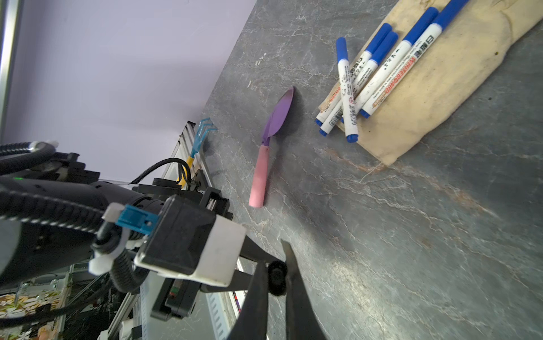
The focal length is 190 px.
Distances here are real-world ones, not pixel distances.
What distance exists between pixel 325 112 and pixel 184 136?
0.543 m

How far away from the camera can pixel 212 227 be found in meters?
0.101

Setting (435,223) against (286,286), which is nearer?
(286,286)

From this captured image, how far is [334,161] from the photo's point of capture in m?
0.263

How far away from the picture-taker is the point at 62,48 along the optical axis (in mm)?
429

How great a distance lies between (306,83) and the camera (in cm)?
32.5

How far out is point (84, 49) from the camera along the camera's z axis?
0.445 meters

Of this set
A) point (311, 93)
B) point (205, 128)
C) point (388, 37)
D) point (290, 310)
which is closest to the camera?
point (290, 310)

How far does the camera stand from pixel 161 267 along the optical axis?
86 millimetres

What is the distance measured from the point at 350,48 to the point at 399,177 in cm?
19.0

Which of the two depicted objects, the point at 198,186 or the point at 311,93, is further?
the point at 198,186

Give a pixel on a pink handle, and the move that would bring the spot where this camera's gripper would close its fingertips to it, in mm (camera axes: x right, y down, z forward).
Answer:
(260, 178), offset (-24, -27, 229)

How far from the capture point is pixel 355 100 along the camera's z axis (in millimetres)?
239

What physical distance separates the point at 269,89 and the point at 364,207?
0.908 feet

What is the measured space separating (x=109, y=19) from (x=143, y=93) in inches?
6.50

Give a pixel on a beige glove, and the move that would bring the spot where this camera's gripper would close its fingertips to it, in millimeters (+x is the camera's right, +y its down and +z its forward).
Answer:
(440,74), offset (169, -135, 98)

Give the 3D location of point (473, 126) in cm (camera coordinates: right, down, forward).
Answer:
(18.4, -3.2, 17.6)

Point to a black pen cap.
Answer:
(277,278)

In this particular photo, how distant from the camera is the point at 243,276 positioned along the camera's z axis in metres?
0.170

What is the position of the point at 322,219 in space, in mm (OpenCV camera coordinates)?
(64, 71, 258)
